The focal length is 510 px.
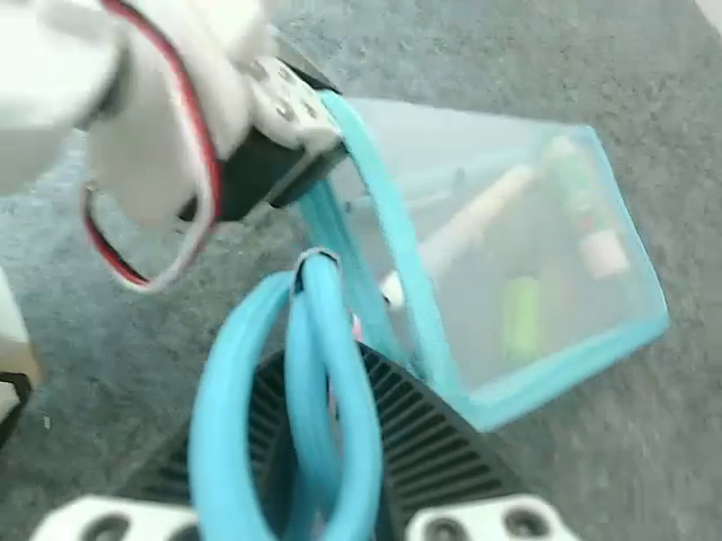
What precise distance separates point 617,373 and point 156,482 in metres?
0.272

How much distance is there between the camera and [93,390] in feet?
0.743

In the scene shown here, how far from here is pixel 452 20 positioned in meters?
0.329

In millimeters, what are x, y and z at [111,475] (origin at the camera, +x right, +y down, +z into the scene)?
(-112, 88, 220)

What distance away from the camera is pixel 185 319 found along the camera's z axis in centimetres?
24.3

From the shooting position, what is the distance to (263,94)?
0.113 metres

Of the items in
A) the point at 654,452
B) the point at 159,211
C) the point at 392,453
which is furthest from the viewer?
the point at 654,452

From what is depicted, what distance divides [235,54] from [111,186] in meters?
0.046

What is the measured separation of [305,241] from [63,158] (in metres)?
0.124

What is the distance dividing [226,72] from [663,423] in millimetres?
294

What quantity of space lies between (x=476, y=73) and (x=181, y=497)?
1.005 feet

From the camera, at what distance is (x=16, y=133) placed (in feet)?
0.269

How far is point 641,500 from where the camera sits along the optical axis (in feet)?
0.885

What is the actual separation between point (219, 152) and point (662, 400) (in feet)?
0.938

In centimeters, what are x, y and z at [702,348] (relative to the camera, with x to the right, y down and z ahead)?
(19.8, 4.7, 30.7)

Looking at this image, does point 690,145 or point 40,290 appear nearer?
point 40,290

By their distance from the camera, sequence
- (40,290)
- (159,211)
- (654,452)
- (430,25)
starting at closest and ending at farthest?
(159,211) < (40,290) < (654,452) < (430,25)

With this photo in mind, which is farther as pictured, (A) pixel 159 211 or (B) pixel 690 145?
(B) pixel 690 145

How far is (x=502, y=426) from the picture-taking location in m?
0.265

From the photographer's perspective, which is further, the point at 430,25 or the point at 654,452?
the point at 430,25

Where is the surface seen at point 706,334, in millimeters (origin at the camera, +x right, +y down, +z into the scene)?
(203, 38, 310)

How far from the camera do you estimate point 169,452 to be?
0.086 metres

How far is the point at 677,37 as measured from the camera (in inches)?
14.76
